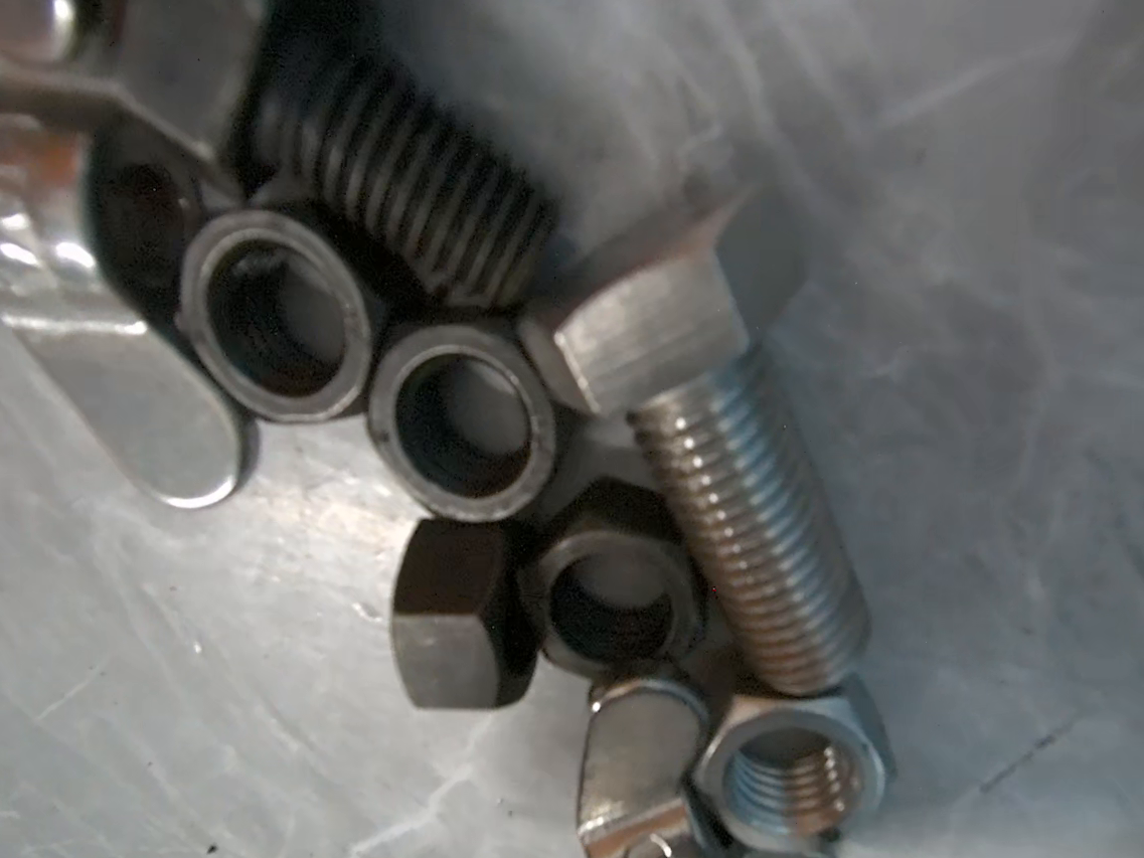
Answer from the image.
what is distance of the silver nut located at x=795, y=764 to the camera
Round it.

Approximately 9 centimeters.

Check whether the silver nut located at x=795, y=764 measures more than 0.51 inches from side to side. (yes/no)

yes

